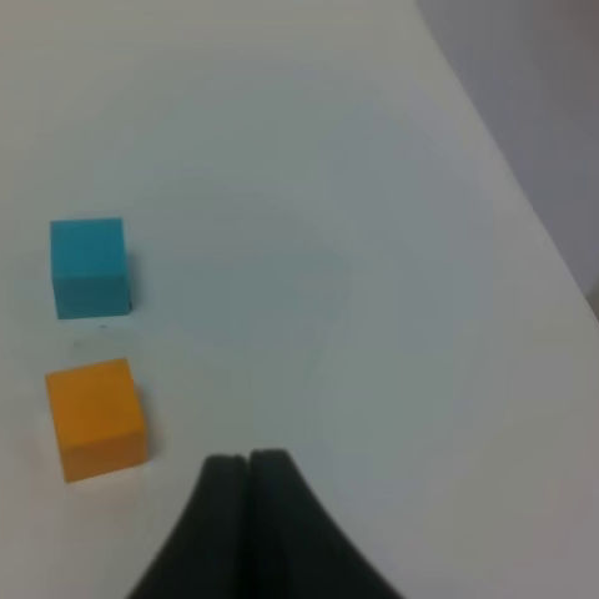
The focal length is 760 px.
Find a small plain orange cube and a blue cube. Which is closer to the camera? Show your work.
Small plain orange cube: at (101, 429), depth ~ 35.1 cm
Blue cube: at (86, 248), depth ~ 42.0 cm
Comparison: 35.1 < 42.0
Answer: small plain orange cube
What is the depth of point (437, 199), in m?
0.53
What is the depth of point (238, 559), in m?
0.09
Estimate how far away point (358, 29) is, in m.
0.65
